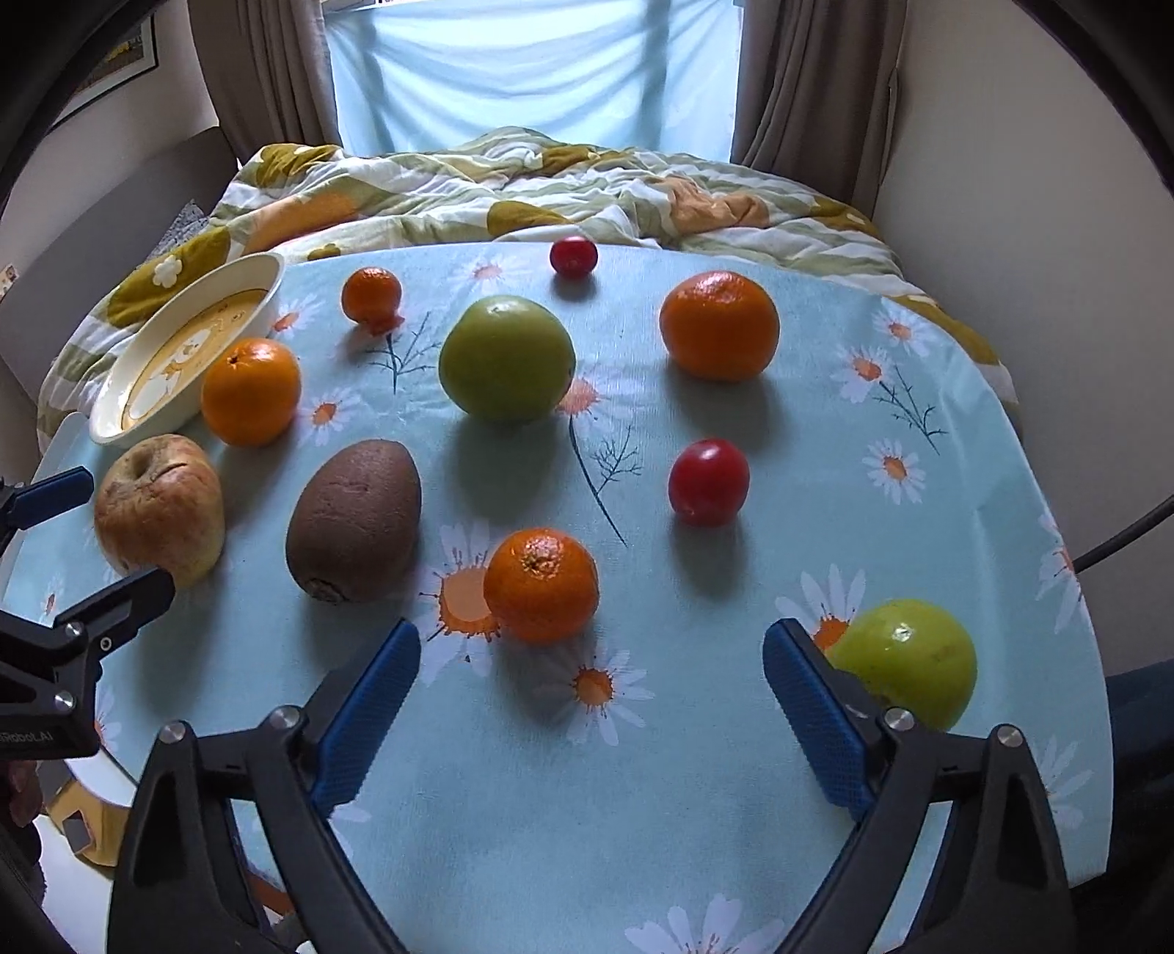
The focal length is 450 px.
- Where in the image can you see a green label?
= Not visible.
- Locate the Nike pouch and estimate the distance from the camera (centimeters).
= Nike pouch not found.
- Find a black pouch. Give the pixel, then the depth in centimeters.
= Not in this picture.
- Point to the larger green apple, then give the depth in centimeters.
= (507, 357), 16 cm
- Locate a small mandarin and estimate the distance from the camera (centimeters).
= (541, 584), 13 cm
